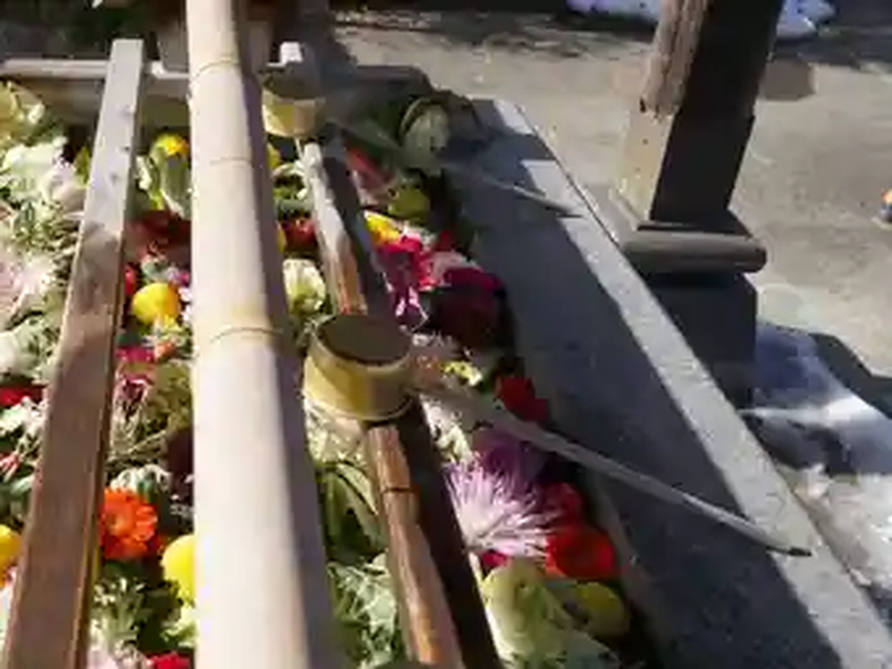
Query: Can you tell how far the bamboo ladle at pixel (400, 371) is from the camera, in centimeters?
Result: The bamboo ladle at pixel (400, 371) sits about 140 centimeters away.
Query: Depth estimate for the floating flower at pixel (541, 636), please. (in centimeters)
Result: Its depth is about 150 centimeters.
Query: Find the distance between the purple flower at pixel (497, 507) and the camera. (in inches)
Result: Depth: 64 inches.
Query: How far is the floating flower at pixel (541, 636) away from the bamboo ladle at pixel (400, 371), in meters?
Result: I'd say 0.24 meters.
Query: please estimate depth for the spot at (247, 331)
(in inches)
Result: Close to 49 inches.
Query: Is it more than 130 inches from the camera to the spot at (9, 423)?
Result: No
